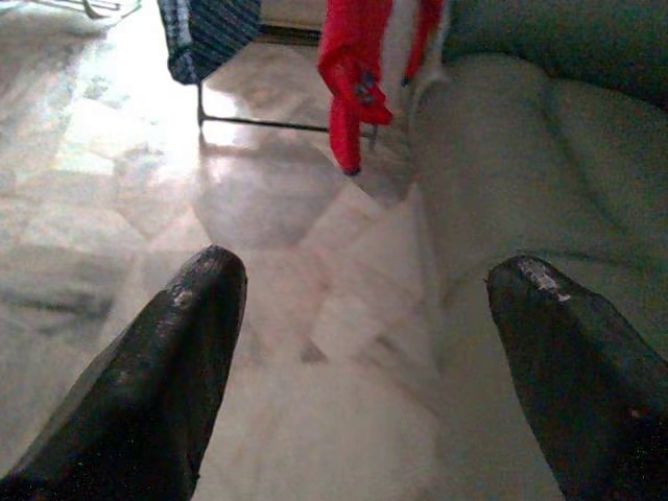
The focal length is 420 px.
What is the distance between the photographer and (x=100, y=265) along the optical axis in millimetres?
938

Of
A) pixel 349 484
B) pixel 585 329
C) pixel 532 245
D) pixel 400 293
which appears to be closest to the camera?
pixel 585 329

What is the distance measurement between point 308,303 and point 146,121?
0.864 m

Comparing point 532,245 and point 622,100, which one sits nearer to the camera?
point 532,245

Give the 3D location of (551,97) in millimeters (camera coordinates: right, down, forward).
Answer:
(432, -294, 828)

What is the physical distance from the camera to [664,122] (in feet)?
2.803

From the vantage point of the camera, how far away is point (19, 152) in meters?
1.172

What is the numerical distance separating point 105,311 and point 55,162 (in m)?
0.557

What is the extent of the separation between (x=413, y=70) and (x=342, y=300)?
1.715 feet

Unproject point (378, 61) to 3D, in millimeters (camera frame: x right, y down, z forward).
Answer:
(82, -336, 762)

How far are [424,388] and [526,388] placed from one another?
803 millimetres

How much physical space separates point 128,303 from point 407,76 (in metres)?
0.759

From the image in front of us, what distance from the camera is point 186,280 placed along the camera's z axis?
7.9 centimetres

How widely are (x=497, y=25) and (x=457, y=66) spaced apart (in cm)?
10.5

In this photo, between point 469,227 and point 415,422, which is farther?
point 415,422

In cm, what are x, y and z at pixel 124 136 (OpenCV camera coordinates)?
(-63.2, -33.6, 127.9)

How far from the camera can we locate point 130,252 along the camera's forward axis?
97.1cm

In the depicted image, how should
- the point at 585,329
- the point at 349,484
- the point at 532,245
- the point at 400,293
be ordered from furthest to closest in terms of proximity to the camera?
1. the point at 400,293
2. the point at 349,484
3. the point at 532,245
4. the point at 585,329

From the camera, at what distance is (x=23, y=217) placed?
1.008 meters

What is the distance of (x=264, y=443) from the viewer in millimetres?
731

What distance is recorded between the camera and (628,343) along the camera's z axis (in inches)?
2.55

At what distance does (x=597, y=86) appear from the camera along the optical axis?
887mm
